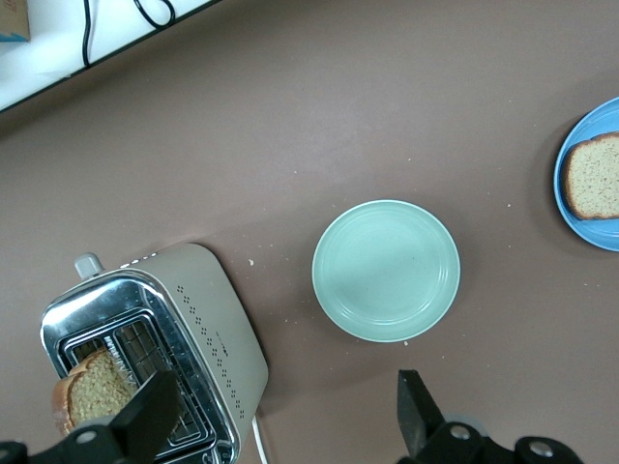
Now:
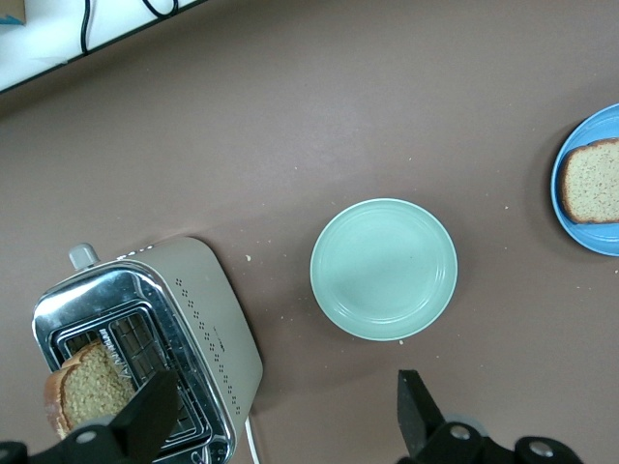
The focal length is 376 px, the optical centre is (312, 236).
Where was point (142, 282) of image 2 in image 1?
[144, 290]
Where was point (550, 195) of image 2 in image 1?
[554, 192]
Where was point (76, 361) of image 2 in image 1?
[83, 368]
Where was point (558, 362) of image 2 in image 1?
[567, 361]
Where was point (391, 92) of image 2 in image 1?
[388, 93]
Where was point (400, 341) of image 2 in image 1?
[405, 342]
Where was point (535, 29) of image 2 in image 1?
[533, 24]
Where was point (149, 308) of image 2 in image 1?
[151, 316]
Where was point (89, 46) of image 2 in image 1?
[91, 60]
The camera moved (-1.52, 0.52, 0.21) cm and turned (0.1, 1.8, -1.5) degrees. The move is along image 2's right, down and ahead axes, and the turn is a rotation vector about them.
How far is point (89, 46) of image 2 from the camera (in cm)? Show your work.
In image 1: (91, 60)
Lens distortion: small
With the camera's turn undone = (91, 60) rotated by (-0.1, -1.8, 1.5) degrees = (80, 51)
Parallax in x = 80 - 89 = -9 px, too small to triangulate
Depth by eye ≈ 51.5 cm
